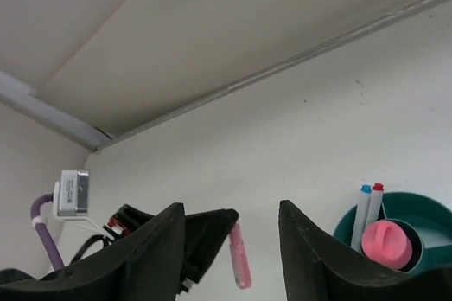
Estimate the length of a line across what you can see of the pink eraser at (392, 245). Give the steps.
Real size ≈ 4.7 cm
Endpoints: (364, 232), (411, 254)
Size in pixels = √((411 - 364)² + (254 - 232)²) = 52 px
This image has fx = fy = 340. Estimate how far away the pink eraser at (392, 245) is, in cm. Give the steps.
Depth = focal length · real size / size in pixels = 340 · 4.7 / 52 = 30.7 cm
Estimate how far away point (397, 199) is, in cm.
40.5
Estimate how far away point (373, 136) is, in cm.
56.4
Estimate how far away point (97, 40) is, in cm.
75.1
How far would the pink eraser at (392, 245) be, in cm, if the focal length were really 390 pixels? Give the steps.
Depth = focal length · real size / size in pixels = 390 · 4.7 / 52 = 35.2 cm
